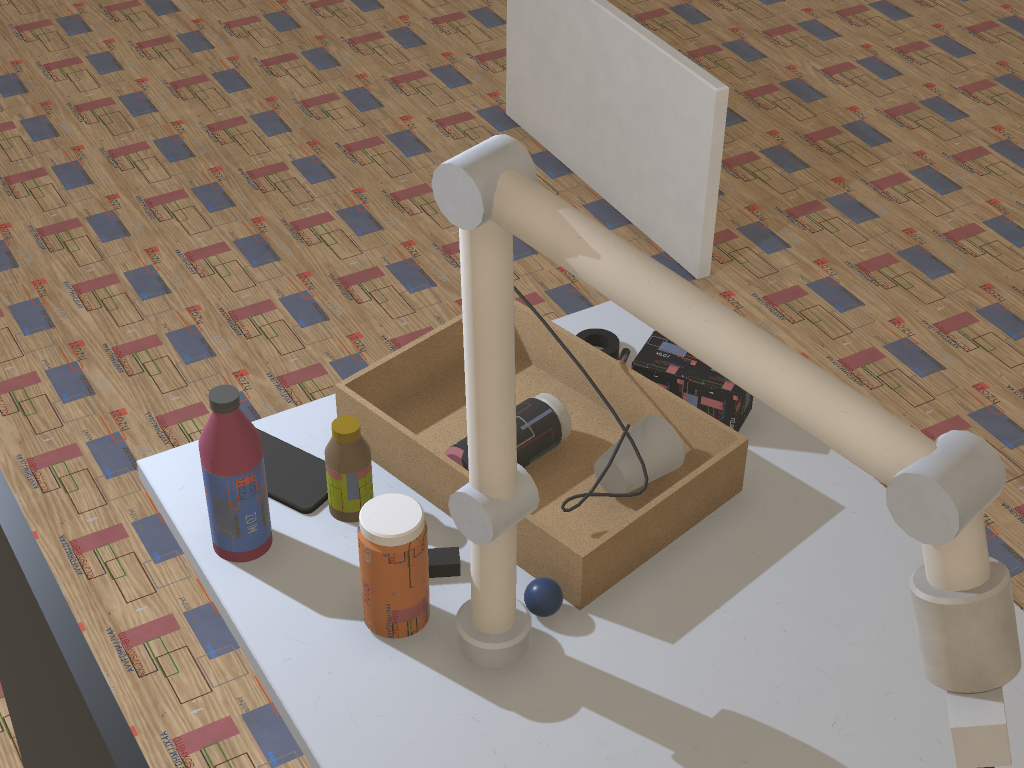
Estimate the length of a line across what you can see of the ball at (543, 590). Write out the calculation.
True size ≈ 3.9 cm
Edge pixels: (543, 577), (543, 616)
Size in the image = 616 - 577 = 39 px
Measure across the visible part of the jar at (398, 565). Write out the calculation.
True size ≈ 6.5 cm
Edge pixels: (360, 567), (428, 564)
Size in the image = sqrt((428 - 360)^2 + (567 - 564)^2) = 68 px
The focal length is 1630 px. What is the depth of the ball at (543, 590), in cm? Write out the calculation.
Distance = focal length * true size / size in the image = 1630 * 3.9 / 39 = 163.0 cm
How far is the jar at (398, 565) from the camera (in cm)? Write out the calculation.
Distance = focal length * true size / size in the image = 1630 * 6.5 / 68 = 155.8 cm
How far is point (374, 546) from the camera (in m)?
1.542
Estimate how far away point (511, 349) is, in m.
1.382
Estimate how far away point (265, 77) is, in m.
4.207
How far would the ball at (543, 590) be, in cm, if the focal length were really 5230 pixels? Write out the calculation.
Distance = focal length * true size / size in the image = 5230 * 3.9 / 39 = 523.0 cm
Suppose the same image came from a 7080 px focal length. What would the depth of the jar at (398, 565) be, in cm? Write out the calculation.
Distance = focal length * true size / size in the image = 7080 * 6.5 / 68 = 676.8 cm
